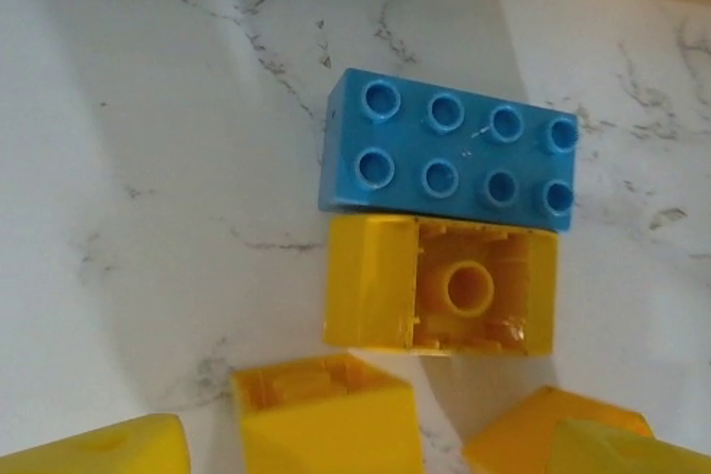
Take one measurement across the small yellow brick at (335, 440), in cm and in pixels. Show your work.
Physical span ≈ 3.1 cm
Endpoints: (244, 455), (418, 427)
Span in pixels = √((418 − 244)² + (455 − 427)²) = 176 px
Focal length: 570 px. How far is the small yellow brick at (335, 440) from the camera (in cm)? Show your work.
Distance = focal length × physical span / span in pixels = 570 × 3.1 / 176 = 10.0 cm
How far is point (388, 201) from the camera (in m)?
0.13
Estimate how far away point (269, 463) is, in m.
0.10
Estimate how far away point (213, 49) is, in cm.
14.2
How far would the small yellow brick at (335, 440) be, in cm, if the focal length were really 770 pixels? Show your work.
Distance = focal length × physical span / span in pixels = 770 × 3.1 / 176 = 13.6 cm
